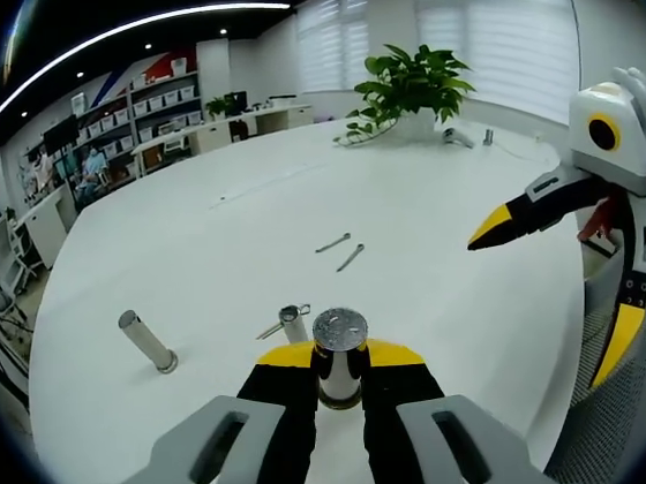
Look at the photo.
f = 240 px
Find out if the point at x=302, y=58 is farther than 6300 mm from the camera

No.

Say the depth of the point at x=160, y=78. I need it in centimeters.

Roughly 298.9 cm.

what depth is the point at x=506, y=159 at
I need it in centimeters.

Roughly 61.1 cm.

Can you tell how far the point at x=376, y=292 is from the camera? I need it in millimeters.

Roughly 231 mm.

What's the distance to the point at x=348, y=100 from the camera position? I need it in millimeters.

Roughly 2921 mm.

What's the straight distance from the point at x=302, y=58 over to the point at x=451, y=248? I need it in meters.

Roughly 4.235 m.

